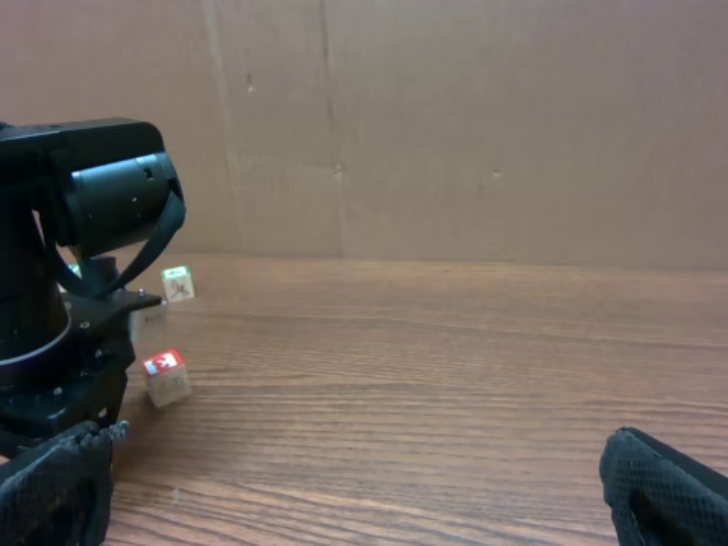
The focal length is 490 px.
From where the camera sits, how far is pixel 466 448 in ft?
1.123

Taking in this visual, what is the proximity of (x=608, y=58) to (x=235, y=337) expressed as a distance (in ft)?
1.545

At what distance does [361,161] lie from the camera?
59.8 centimetres

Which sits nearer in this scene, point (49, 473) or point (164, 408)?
point (49, 473)

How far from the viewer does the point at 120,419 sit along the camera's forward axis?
1.279 ft

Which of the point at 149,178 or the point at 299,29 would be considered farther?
the point at 299,29

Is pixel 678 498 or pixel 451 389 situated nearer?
pixel 678 498

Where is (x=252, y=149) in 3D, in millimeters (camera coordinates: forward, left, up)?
(625, 141, 157)

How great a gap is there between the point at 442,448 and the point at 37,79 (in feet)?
2.311

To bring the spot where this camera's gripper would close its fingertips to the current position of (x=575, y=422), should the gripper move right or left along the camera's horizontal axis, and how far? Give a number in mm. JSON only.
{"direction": "right", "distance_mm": 154}

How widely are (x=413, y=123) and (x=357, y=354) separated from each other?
0.915 feet

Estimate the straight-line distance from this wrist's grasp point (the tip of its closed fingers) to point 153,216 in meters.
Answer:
0.219

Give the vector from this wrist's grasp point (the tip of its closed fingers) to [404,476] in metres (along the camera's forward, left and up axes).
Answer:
(0.227, -0.026, -0.099)

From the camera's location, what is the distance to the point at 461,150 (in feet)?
1.859

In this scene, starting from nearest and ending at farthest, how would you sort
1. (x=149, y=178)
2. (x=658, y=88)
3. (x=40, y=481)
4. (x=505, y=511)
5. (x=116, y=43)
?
(x=40, y=481) < (x=149, y=178) < (x=505, y=511) < (x=658, y=88) < (x=116, y=43)

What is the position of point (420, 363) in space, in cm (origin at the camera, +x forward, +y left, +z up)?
(43.4, -5.0, -7.9)

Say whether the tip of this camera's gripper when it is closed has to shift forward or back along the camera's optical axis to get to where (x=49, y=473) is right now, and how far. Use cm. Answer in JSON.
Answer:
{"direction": "back", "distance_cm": 2.2}

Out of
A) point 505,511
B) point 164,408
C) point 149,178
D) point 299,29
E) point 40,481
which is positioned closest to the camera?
point 40,481

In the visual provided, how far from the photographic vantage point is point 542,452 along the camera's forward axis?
33.4cm

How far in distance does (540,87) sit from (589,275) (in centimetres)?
22.0

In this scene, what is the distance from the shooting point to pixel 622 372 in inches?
16.00

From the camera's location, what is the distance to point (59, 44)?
2.066 ft

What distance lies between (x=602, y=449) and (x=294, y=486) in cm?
20.9

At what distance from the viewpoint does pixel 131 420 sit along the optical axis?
0.388 meters

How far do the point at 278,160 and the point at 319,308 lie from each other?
21.0 cm

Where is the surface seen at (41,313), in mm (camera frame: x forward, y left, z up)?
(257, 168, -21)

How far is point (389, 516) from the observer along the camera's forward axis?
29.7cm
